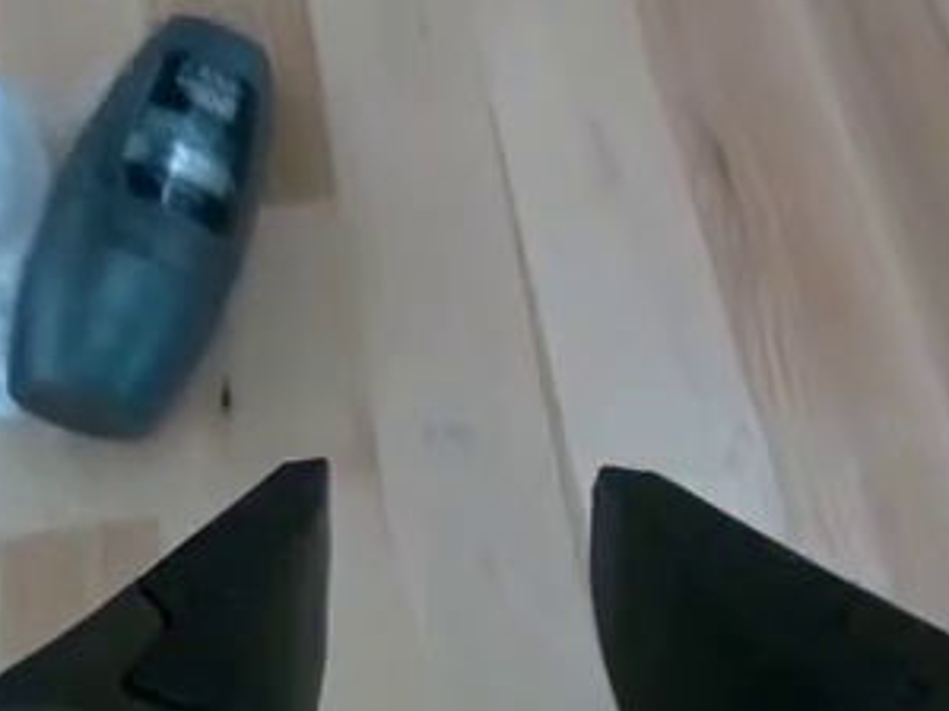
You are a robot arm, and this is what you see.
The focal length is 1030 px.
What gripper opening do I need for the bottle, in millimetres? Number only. 44
